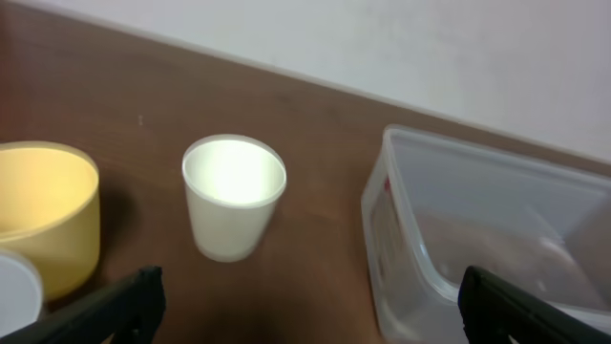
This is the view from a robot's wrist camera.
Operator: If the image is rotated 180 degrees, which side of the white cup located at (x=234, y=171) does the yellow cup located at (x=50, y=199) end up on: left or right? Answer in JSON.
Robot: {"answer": "right"}
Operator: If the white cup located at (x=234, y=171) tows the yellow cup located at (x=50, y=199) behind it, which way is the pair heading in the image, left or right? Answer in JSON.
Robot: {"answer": "right"}
